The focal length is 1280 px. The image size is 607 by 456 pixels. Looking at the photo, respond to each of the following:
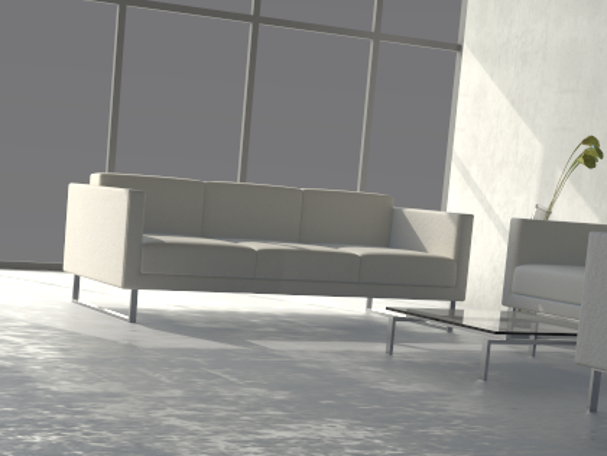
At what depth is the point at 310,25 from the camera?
893 cm

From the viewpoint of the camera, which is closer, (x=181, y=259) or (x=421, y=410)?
(x=421, y=410)

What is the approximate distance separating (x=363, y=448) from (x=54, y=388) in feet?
3.36

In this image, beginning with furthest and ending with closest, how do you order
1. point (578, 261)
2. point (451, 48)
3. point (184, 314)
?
point (451, 48) > point (578, 261) > point (184, 314)

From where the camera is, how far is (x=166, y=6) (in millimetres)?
8395

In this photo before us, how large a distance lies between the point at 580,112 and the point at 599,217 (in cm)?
62

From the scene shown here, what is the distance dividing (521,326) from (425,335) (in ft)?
3.91

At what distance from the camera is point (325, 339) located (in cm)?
571

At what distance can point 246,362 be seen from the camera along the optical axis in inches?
187

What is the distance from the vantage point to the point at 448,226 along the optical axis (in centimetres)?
660

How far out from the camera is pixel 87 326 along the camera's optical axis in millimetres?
5414

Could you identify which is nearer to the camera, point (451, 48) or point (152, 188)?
point (152, 188)

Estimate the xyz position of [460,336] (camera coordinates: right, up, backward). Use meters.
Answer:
(0.76, -0.53, -6.32)

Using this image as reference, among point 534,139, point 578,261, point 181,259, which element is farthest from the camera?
point 534,139

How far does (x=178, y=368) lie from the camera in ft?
14.6

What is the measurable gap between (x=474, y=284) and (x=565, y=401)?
3.57 m

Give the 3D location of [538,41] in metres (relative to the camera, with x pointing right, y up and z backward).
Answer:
(1.35, 1.07, -7.71)

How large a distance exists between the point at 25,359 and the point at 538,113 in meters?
4.20

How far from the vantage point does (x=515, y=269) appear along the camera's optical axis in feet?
21.1

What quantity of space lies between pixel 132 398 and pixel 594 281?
1.56 metres

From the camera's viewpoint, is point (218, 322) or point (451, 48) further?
point (451, 48)

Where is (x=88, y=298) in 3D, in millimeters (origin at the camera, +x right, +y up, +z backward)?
(-1112, -366, -6577)

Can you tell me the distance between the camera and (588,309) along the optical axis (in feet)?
14.0
